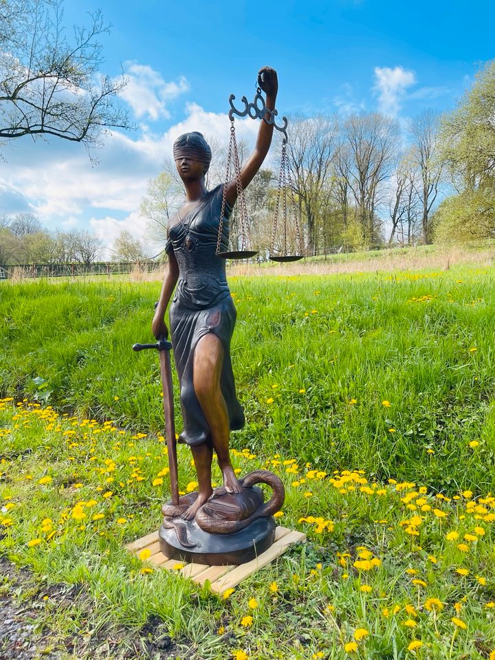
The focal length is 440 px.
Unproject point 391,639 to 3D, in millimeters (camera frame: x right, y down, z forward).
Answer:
(653, 1404, 1990)

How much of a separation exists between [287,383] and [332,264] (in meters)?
9.00

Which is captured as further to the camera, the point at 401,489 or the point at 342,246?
the point at 342,246

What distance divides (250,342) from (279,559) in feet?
10.6

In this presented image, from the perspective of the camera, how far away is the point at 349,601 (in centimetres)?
224

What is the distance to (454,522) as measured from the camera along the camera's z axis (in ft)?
9.77

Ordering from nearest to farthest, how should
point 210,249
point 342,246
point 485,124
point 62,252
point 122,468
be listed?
point 210,249 < point 122,468 < point 485,124 < point 342,246 < point 62,252

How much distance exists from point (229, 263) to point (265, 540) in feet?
38.5

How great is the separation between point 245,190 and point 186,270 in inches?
23.6

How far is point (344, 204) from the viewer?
1464 inches

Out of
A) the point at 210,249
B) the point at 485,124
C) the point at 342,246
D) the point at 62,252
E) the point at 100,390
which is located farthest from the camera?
the point at 62,252

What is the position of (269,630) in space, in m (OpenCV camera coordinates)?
(0.11, 1.47, 2.14)

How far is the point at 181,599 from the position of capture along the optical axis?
232cm

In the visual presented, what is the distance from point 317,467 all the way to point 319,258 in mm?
19031

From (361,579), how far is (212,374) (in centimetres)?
141

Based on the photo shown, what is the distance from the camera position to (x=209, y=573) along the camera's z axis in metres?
2.52

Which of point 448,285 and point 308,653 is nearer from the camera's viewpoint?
point 308,653

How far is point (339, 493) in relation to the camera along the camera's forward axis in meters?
3.30

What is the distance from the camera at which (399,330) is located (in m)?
5.21

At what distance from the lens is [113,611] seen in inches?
90.7

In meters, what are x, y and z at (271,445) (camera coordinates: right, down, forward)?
(0.24, 1.15, 4.37)

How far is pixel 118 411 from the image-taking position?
18.2 ft
